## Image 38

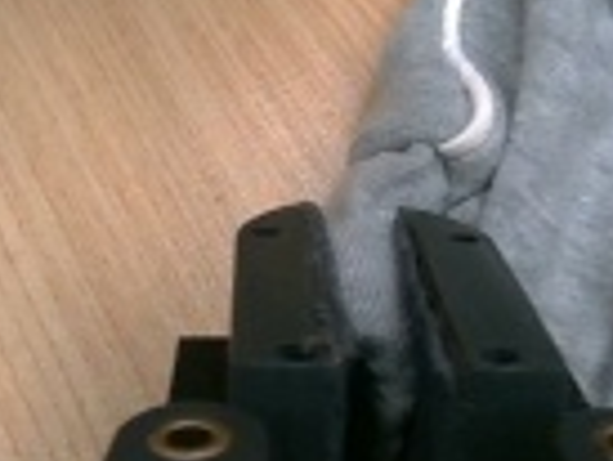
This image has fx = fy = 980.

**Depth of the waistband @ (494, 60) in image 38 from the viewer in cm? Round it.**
13

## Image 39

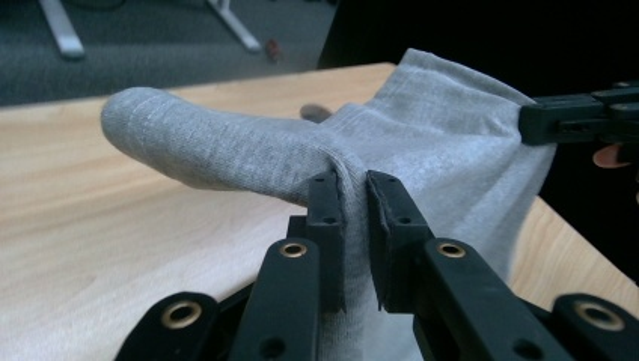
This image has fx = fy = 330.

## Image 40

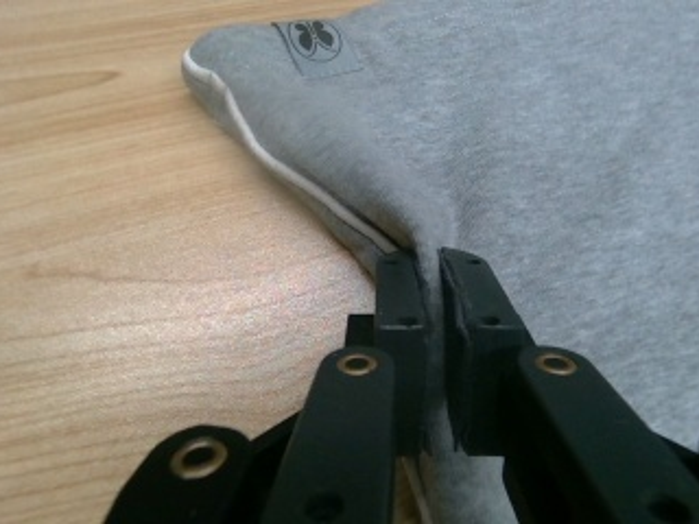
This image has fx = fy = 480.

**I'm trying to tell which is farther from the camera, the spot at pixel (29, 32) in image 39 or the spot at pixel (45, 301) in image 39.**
spot at pixel (29, 32) in image 39

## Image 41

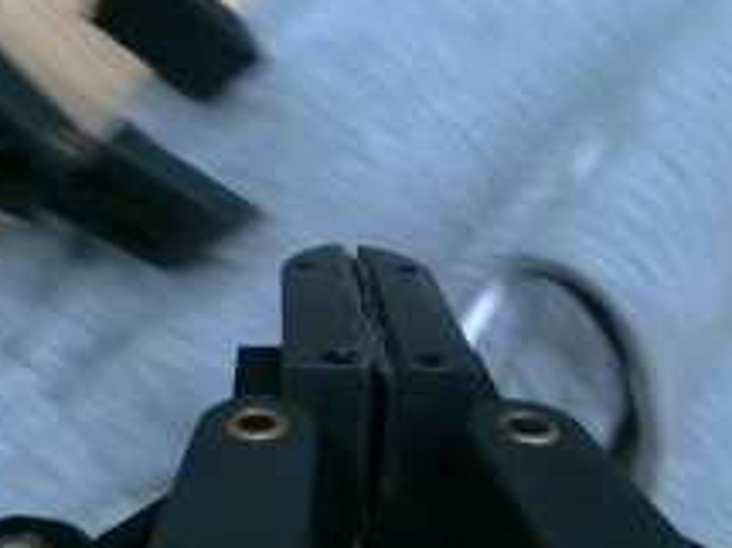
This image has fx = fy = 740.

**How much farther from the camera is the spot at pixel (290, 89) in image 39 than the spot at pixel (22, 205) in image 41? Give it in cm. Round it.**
30

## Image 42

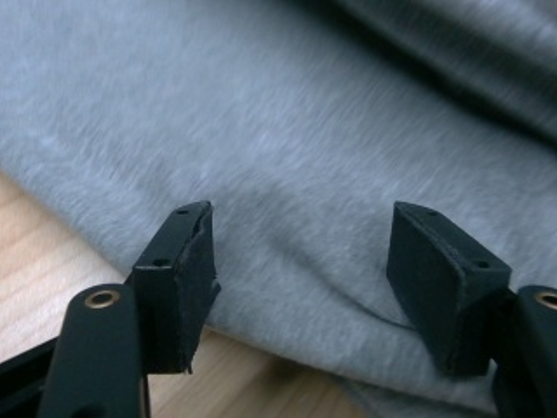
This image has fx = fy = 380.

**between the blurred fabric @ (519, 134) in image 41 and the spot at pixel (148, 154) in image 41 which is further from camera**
blurred fabric @ (519, 134) in image 41

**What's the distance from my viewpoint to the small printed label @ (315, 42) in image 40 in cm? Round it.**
13

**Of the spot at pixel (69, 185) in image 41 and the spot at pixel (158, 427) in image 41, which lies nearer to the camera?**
spot at pixel (69, 185) in image 41

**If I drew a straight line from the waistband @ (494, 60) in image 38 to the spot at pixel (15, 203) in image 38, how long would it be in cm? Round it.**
6

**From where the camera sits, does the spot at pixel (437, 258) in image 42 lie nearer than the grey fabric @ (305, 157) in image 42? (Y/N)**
Y

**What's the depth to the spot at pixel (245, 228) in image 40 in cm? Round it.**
12

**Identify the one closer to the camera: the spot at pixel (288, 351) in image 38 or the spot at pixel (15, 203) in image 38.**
spot at pixel (288, 351) in image 38

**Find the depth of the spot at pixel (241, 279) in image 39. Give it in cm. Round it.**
25

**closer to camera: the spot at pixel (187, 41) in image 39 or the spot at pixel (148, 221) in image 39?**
spot at pixel (148, 221) in image 39

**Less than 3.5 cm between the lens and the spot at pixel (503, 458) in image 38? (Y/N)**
N

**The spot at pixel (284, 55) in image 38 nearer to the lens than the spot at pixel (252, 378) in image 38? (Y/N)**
N

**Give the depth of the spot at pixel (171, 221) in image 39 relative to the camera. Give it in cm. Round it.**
26

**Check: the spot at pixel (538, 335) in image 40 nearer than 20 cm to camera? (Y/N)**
Y

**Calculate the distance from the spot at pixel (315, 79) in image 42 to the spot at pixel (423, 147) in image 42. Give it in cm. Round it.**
5

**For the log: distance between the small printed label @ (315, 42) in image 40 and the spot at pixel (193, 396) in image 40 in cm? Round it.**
9

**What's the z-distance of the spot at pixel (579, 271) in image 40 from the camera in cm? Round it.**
10

